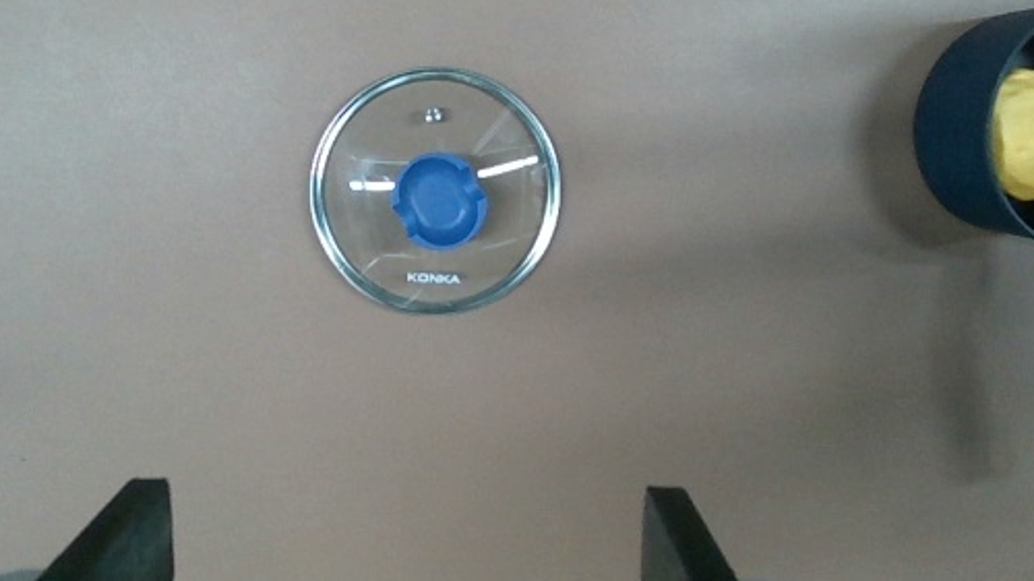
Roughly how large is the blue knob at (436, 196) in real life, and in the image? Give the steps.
True span ≈ 6.1 cm
Opposite edges: (417, 157), (460, 244)
Span in pixels = sqrt((460 - 417)^2 + (244 - 157)^2) = 97 px
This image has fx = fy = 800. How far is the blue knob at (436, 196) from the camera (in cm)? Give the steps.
Distance = focal length * true span / span in pixels = 800 * 6.1 / 97 = 50.3 cm
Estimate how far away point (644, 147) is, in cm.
57.0
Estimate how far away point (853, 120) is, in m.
0.578
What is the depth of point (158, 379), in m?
0.566
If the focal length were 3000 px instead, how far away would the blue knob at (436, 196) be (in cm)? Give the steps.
Distance = focal length * true span / span in pixels = 3000 * 6.1 / 97 = 188.7 cm
